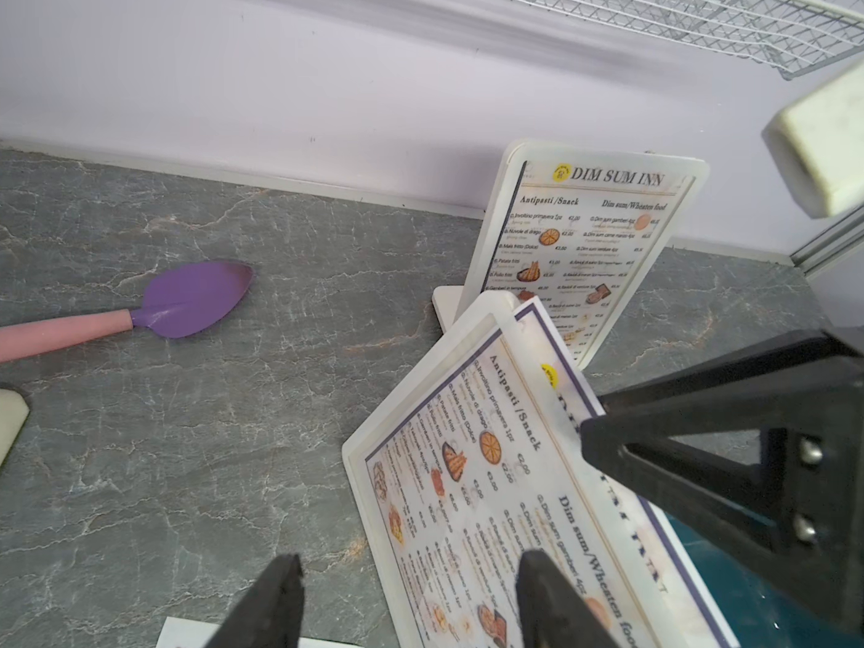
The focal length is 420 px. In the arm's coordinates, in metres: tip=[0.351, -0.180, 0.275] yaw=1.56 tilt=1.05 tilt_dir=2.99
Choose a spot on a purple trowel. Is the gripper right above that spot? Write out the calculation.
Purple trowel: pixel (197, 292)
Spot straight below the gripper: (320, 607)
Error right in the image ~ -0.143 m
Error up in the image ~ 0.243 m
Image right, in the arm's axes = (cos(yaw), sin(yaw)) = (cos(1.56), sin(1.56)) = (0.011, 1.000)
Image up, in the arm's axes = (-sin(yaw), cos(yaw)) = (-1.000, 0.011)
Move = error right * image right + error up * image up = -0.143 * (0.011, 1.000) + 0.243 * (-1.000, 0.011) = (-0.245, -0.140) m
New position = tip + move = (0.351, -0.180) + (-0.245, -0.140) = (0.106, -0.320) m
Length of the move = sqrt((-0.245)**2 + (-0.140)**2) = 0.282 m
Lined up (within 0.02 m)? 0.282 >= 0.02, so no
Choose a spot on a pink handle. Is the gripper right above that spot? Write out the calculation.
Pink handle: pixel (16, 341)
Spot straight below the gripper: (320, 607)
Error right in the image ~ -0.253 m
Error up in the image ~ 0.165 m
Image right, in the arm's axes = (cos(yaw), sin(yaw)) = (cos(1.56), sin(1.56)) = (0.011, 1.000)
Image up, in the arm's axes = (-sin(yaw), cos(yaw)) = (-1.000, 0.011)
Move = error right * image right + error up * image up = -0.253 * (0.011, 1.000) + 0.165 * (-1.000, 0.011) = (-0.168, -0.251) m
New position = tip + move = (0.351, -0.180) + (-0.168, -0.251) = (0.183, -0.431) m
Length of the move = sqrt((-0.168)**2 + (-0.251)**2) = 0.302 m
Lined up (within 0.02 m)? 0.302 >= 0.02, so no
